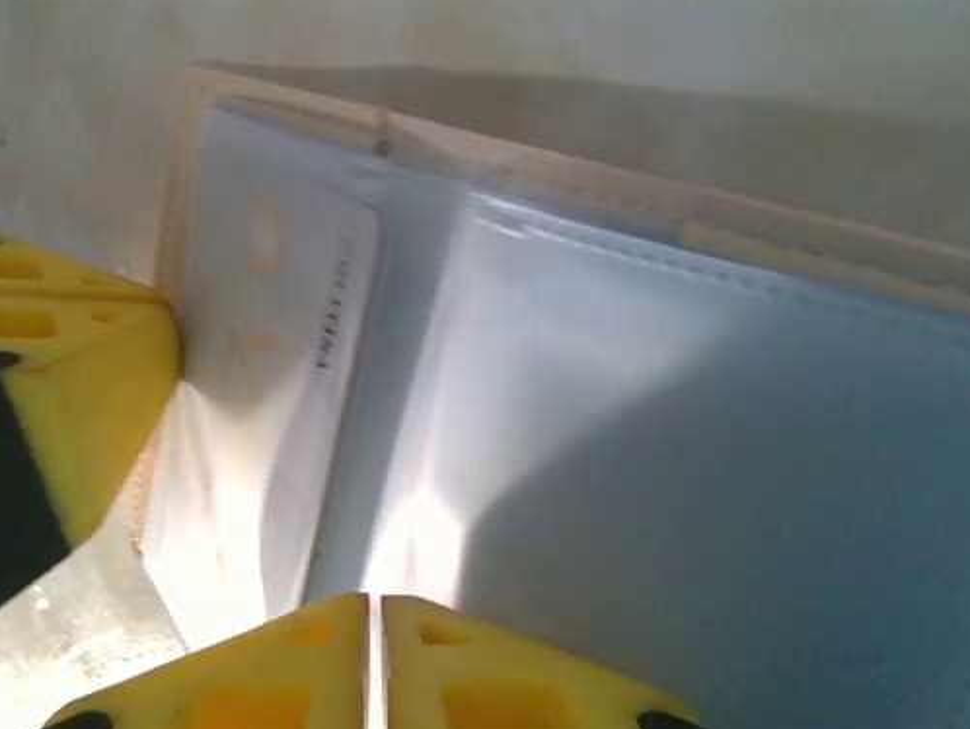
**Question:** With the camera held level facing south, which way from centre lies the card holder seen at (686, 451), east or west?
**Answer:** West.

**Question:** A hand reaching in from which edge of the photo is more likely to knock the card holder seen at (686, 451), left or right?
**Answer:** Right.

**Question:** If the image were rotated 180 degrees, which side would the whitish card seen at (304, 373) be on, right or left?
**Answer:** Right.

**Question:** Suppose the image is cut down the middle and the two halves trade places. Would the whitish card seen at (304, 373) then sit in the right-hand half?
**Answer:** Yes.

